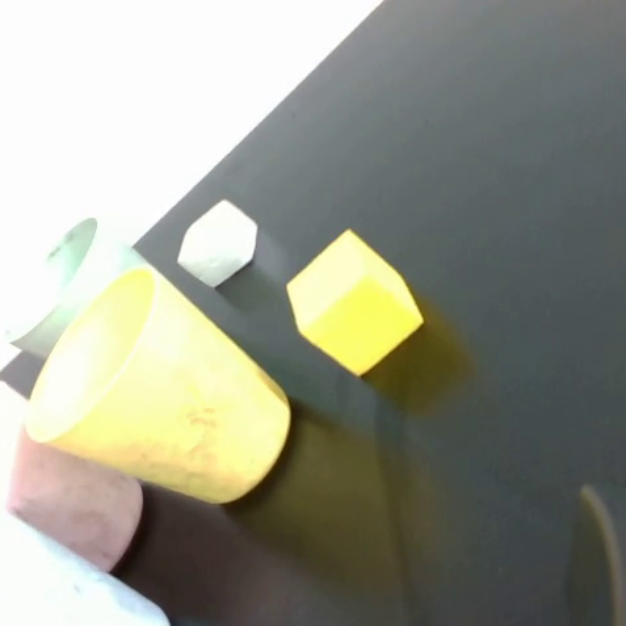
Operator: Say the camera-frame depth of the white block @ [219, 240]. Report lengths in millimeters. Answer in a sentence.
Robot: Measured from the camera, the white block @ [219, 240] is 456 mm away.
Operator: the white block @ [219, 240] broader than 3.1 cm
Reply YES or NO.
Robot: YES
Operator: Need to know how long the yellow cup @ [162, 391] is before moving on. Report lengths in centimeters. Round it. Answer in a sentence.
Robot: The span of the yellow cup @ [162, 391] along its longest direction is 10 cm.
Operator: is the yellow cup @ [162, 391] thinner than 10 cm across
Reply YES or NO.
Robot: YES
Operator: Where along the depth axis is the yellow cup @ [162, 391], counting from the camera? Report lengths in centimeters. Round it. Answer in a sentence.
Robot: The camera sees the yellow cup @ [162, 391] at a depth of 29 cm.
